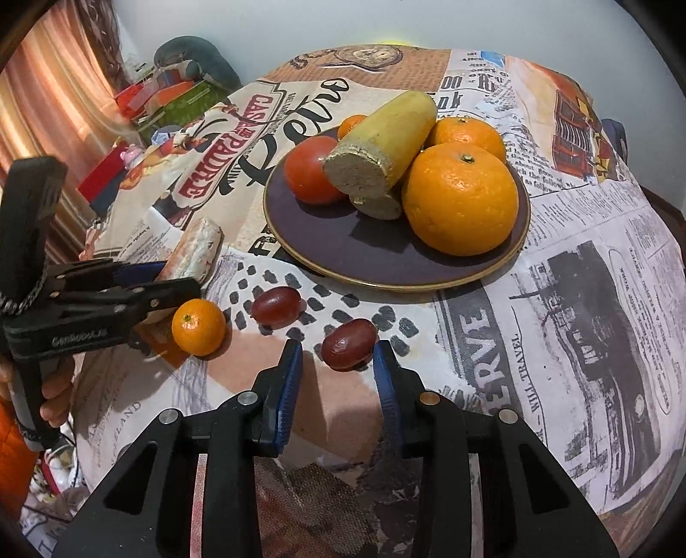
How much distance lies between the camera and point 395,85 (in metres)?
0.316

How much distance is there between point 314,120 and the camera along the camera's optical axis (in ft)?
0.948

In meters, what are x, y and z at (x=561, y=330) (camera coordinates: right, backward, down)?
(0.128, -0.108, 0.026)

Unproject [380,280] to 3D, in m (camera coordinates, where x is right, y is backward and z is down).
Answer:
(0.022, -0.132, -0.002)

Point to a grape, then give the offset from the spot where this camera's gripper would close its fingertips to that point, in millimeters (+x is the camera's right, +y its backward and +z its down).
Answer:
[348,343], offset (5, 11, -10)

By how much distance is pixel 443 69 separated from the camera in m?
0.314

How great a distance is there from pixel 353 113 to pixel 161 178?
26.3cm

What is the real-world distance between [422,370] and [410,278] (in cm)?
4.7

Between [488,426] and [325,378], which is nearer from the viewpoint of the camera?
[488,426]

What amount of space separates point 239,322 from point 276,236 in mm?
56

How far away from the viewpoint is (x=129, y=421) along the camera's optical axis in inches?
4.27

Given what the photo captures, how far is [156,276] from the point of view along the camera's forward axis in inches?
7.10

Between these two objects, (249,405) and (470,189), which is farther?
(470,189)

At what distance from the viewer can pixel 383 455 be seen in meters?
0.098

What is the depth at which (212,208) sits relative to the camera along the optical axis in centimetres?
23.0

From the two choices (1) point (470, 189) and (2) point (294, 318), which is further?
(2) point (294, 318)

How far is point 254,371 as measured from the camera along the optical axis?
0.132m

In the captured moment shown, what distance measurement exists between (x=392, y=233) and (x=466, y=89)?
0.304 meters

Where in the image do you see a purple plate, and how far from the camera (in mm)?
[386,262], 148 mm
